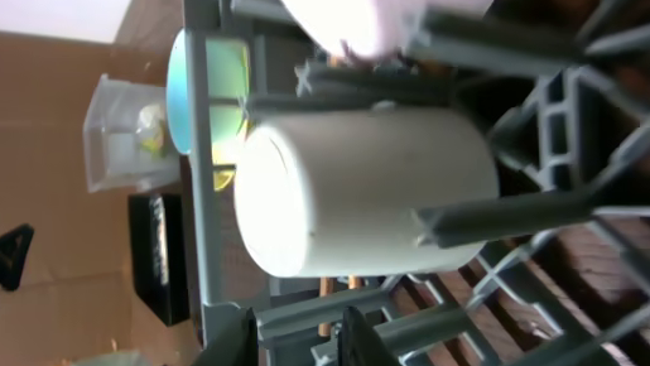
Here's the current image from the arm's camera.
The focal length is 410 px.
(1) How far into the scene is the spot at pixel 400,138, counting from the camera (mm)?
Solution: About 152 millimeters
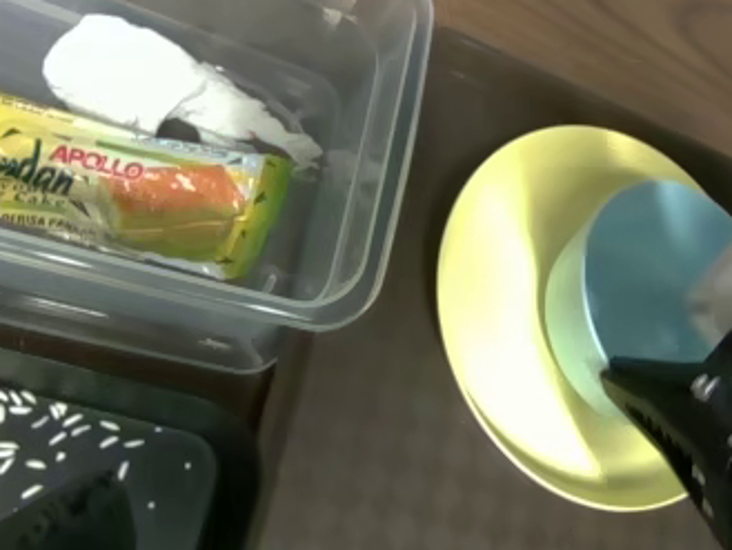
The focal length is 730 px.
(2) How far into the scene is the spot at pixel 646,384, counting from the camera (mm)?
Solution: About 250 millimeters
